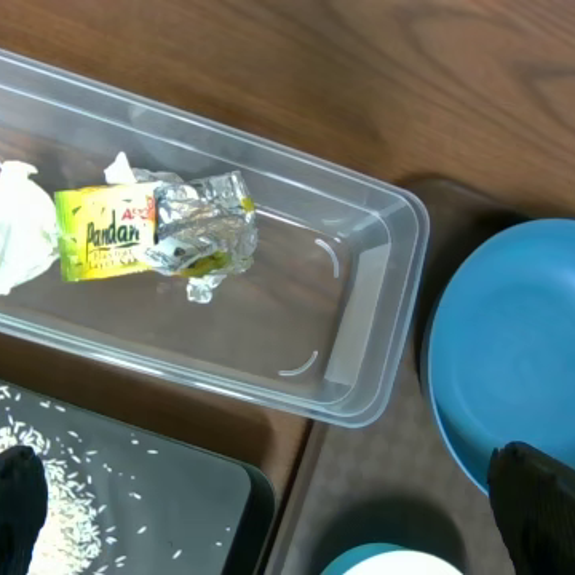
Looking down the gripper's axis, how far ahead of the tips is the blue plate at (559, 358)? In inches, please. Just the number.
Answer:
10.3
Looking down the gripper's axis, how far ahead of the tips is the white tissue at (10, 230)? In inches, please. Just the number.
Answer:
8.6
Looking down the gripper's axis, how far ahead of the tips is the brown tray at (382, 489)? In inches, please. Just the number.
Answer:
7.7
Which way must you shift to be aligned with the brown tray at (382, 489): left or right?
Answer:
right
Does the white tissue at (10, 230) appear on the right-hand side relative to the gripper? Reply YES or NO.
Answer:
NO
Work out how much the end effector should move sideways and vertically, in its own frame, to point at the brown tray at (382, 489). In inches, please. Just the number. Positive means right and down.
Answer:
[3.3, 8.5]
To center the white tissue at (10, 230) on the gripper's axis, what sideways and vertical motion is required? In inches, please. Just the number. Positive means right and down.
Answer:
[-5.9, 1.3]
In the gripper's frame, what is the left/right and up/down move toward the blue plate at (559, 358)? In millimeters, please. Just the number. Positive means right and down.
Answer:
[226, 150]
